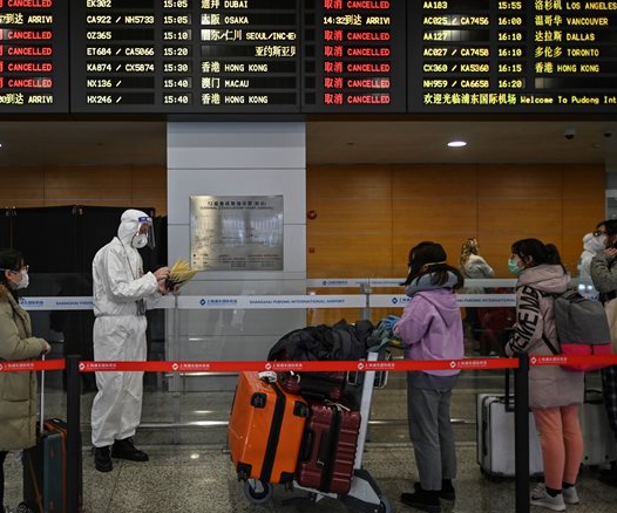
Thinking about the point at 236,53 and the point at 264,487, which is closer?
the point at 264,487

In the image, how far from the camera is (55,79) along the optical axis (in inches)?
216

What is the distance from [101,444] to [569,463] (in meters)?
2.79

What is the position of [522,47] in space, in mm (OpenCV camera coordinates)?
(1810, -1771, 5658)

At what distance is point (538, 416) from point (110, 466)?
2602 millimetres

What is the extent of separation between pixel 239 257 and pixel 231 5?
217cm

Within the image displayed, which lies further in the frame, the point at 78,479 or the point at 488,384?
the point at 488,384

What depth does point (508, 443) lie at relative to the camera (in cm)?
400

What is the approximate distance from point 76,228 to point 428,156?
496cm

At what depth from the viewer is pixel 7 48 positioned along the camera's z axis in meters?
5.44

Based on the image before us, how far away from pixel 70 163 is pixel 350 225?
4.27 m

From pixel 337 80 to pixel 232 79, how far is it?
88cm

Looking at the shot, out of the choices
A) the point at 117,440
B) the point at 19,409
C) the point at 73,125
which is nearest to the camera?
the point at 19,409

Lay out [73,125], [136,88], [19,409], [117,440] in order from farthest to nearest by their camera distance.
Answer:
[73,125] → [136,88] → [117,440] → [19,409]

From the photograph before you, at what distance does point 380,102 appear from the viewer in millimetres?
5665

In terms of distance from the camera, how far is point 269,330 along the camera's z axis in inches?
198

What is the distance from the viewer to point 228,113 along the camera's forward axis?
5.62 m

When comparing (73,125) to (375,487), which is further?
(73,125)

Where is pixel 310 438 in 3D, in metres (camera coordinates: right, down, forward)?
(0.01, 0.90, 3.31)

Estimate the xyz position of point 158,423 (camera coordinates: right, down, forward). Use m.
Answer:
(-1.12, 1.25, 4.99)

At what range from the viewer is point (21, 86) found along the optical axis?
5.47m

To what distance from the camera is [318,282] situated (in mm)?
7246

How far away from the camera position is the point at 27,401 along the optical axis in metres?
3.22
